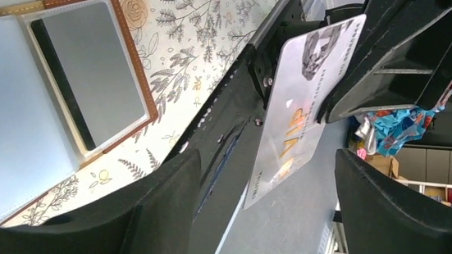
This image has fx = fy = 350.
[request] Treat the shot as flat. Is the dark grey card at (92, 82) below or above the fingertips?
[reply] above
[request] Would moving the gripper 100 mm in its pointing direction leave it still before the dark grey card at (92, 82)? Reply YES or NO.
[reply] NO
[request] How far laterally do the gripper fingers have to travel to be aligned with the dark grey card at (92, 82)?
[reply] left 4.6 in
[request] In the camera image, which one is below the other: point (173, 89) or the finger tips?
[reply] the finger tips
